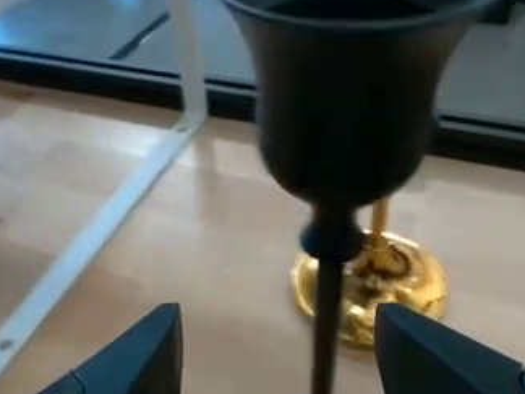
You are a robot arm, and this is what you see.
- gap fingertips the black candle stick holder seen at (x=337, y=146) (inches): 1.8
